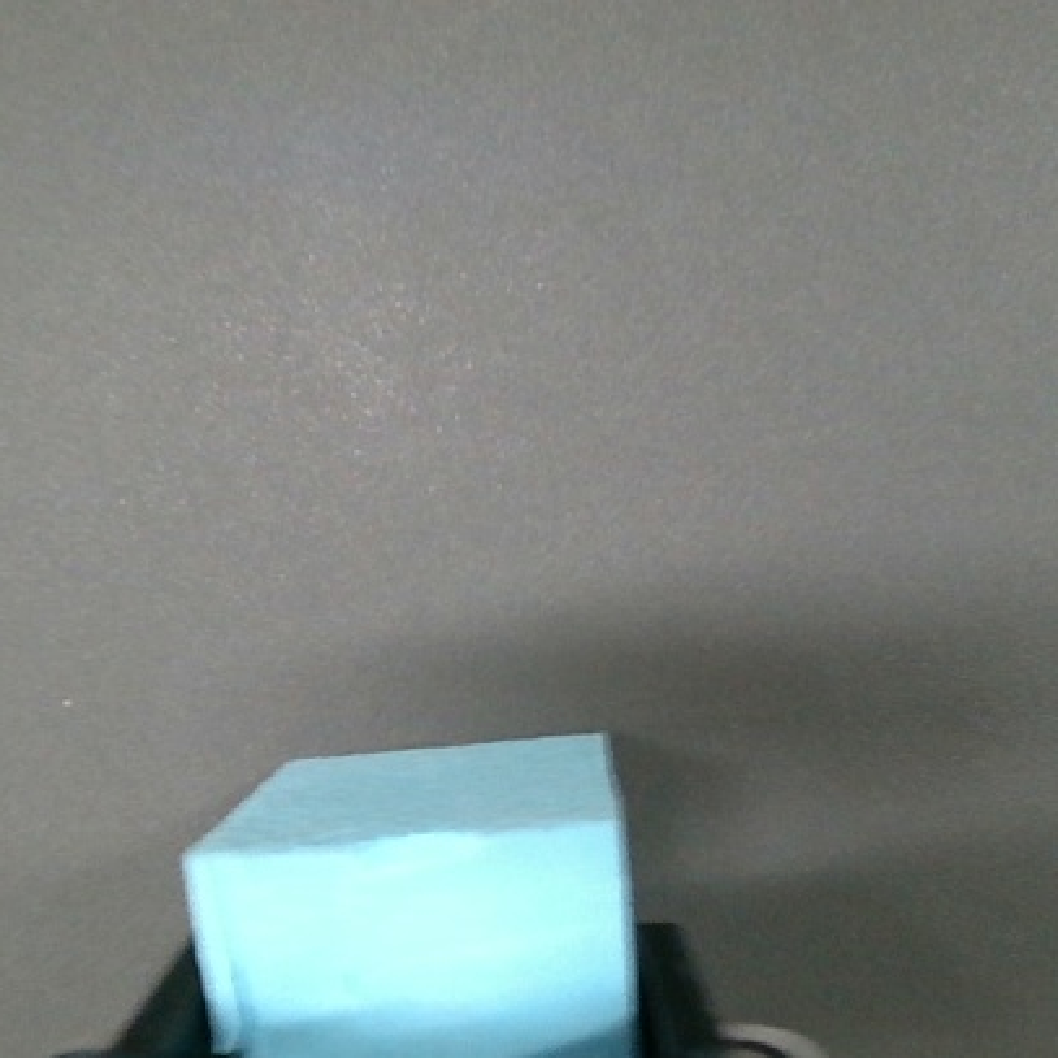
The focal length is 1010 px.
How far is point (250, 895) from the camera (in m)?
0.122
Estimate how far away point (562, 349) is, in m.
0.177
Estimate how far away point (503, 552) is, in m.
0.180
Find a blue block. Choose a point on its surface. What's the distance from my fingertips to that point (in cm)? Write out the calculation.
Where the fingertips would meet: at (441, 1016), depth ≈ 16.4 cm
Blue block: at (412, 924), depth ≈ 12.2 cm
Ahead = object depth - fingertip depth = 12.2 - 16.4 = -4.2 cm
Right of the fingertips ≈ -0.1 cm
Down from the fingertips ≈ -2.7 cm
Total distance = √(ahead² + right² + down²) = √((-4.2)² + (-0.1)² + (-2.7)²) = 5.0 cm
